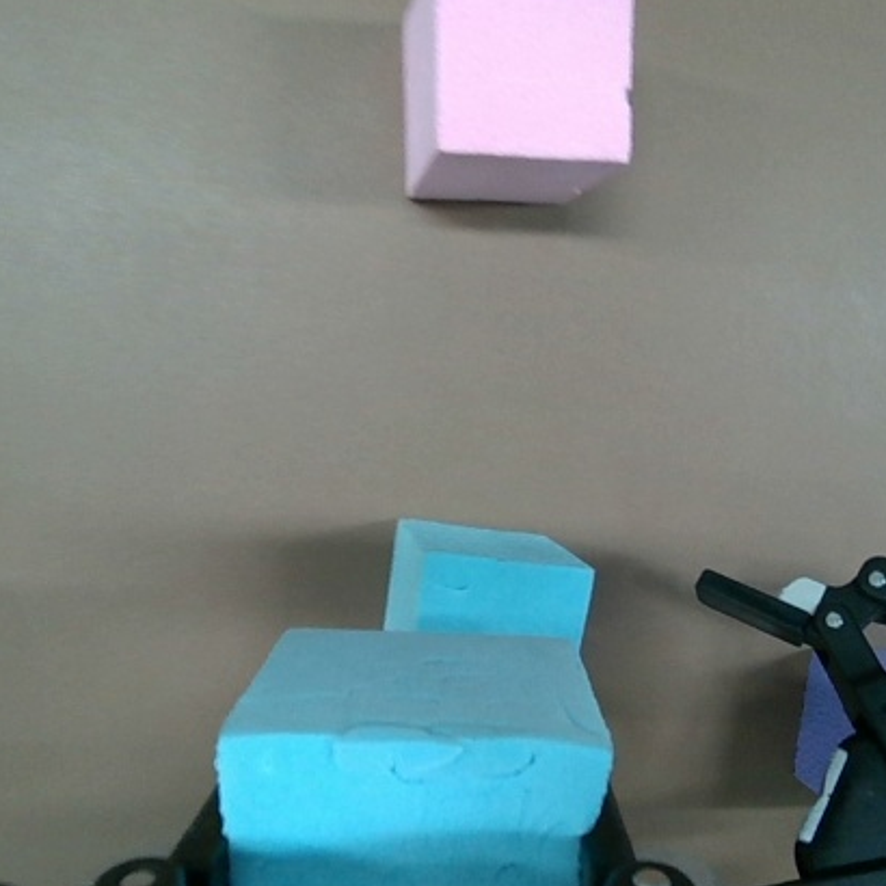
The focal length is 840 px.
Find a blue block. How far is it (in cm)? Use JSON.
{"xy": [411, 779], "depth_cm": 12.3}
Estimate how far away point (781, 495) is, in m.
0.35
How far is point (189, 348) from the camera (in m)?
0.30
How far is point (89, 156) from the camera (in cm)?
28.0
